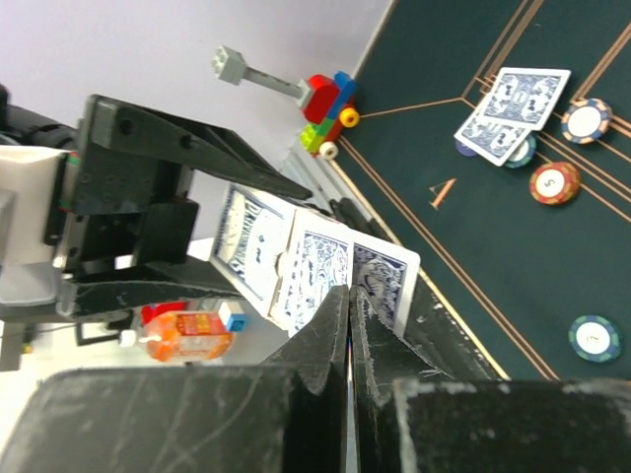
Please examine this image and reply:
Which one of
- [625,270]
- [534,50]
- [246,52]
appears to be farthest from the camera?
[246,52]

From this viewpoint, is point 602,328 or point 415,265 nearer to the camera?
point 415,265

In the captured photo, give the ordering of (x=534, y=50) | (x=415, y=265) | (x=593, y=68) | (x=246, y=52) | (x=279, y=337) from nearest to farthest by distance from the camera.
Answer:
(x=415, y=265)
(x=593, y=68)
(x=534, y=50)
(x=246, y=52)
(x=279, y=337)

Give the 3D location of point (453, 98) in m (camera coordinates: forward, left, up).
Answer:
(0.517, -0.170, 0.171)

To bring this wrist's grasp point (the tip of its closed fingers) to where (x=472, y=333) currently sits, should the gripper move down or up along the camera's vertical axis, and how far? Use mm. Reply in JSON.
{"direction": "down", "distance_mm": 80}

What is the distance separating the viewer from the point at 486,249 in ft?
1.50

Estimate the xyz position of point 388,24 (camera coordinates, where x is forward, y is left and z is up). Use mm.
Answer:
(630, -110, 316)

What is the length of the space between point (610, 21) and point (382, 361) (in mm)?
454

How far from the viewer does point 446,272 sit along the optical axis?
498mm

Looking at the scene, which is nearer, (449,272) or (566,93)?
(566,93)

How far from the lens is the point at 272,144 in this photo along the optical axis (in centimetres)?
78.2

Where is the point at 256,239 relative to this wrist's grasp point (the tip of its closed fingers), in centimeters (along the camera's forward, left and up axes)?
(11.2, 4.6, 2.6)

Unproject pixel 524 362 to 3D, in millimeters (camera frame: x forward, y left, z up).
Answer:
(408, -208, -126)

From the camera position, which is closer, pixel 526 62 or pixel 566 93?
pixel 566 93

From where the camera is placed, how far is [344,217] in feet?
2.08

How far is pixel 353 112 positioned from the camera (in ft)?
2.12

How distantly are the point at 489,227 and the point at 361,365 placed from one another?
418 millimetres

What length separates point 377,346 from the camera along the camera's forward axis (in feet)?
0.29

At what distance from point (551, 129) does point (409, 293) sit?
0.34 meters

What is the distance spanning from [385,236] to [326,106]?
0.21 metres

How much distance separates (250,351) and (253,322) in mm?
55

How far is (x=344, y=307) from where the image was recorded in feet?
0.38

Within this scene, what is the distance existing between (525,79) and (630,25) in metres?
0.10

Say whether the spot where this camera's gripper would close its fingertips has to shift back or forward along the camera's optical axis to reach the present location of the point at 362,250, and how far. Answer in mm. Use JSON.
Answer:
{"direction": "forward", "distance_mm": 40}

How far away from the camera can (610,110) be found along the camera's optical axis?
0.36m

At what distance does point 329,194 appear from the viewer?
27.43 inches

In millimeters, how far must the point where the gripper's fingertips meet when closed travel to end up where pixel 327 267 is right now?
58
